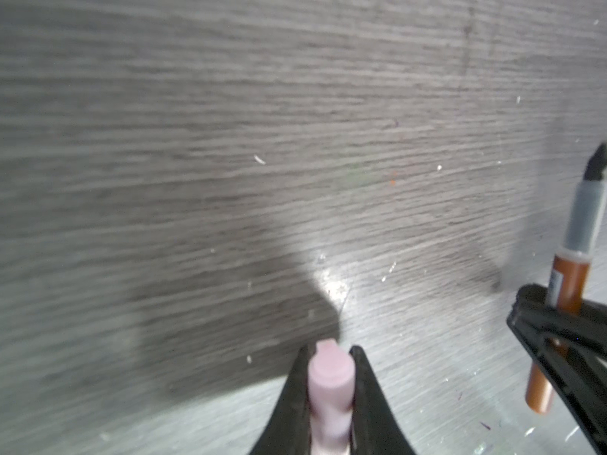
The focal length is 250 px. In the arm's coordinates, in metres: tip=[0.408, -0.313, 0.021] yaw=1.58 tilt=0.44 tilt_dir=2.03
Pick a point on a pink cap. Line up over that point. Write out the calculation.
Pink cap: at (329, 378)
Going straight down, the gripper lands at: (327, 364)
Gap right in the image ≈ -0.009 m
Gap up in the image ≈ 0.018 m (as if seen from straight overhead; perspective puts the point's pixel below the landing spot)
Image right, in the arm's axes = (cos(yaw), sin(yaw)) = (cos(1.58), sin(1.58)) = (-0.009, 1.000)
Image up, in the arm's axes = (-sin(yaw), cos(yaw)) = (-1.000, -0.009)
Move = gap right × image right + gap up × image up = -0.009 × (-0.009, 1.000) + 0.018 × (-1.000, -0.009) = (-0.018, -0.009) m
New position = tip + move = (0.408, -0.313) + (-0.018, -0.009) = (0.390, -0.322) m
Length of the move = √((-0.018)² + (-0.009)²) = 0.02012 m
Already lined up (within 0.02 m)? 0.02012 ≥ 0.02, so no
